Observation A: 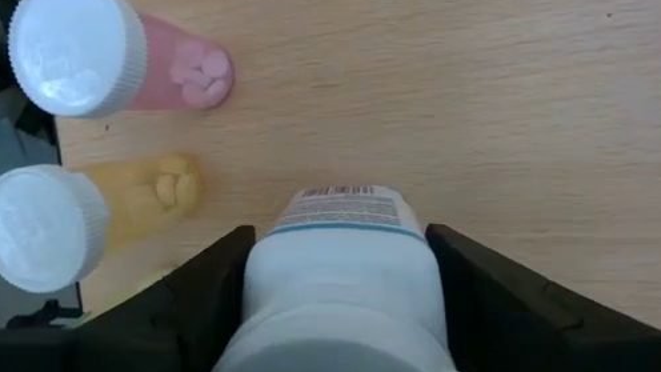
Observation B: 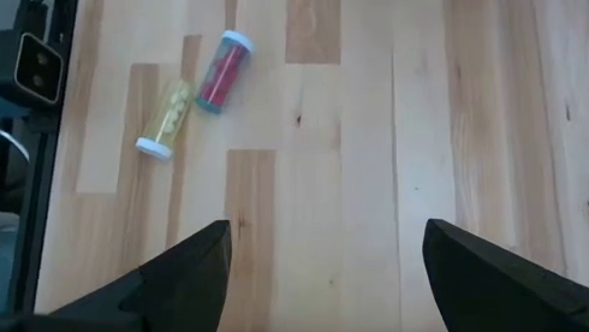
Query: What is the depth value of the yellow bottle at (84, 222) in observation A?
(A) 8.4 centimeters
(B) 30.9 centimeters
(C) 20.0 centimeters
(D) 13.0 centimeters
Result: (A) 8.4 centimeters
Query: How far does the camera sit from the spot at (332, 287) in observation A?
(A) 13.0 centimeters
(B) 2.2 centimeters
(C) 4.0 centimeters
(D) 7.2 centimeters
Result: (D) 7.2 centimeters
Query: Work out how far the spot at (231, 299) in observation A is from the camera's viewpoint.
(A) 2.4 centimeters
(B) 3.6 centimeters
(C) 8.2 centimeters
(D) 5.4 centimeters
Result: (C) 8.2 centimeters
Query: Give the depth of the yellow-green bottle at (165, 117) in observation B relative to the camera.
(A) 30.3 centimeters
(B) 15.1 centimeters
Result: (A) 30.3 centimeters
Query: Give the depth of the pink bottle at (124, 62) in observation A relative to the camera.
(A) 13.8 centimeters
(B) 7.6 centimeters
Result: (B) 7.6 centimeters
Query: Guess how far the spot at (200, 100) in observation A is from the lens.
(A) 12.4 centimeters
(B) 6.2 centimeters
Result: (A) 12.4 centimeters
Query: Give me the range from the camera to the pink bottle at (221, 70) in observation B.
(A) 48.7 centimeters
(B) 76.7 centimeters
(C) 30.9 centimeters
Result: (C) 30.9 centimeters
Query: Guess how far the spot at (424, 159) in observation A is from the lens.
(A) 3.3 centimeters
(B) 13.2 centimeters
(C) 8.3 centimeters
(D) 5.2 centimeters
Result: (B) 13.2 centimeters
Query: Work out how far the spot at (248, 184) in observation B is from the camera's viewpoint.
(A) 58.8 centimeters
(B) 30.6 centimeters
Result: (B) 30.6 centimeters
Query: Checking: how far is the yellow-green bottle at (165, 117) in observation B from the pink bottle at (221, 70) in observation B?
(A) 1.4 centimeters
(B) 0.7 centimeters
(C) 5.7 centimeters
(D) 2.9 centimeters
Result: (C) 5.7 centimeters
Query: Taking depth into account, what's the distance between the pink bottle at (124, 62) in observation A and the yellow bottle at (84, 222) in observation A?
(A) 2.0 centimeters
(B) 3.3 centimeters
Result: (B) 3.3 centimeters
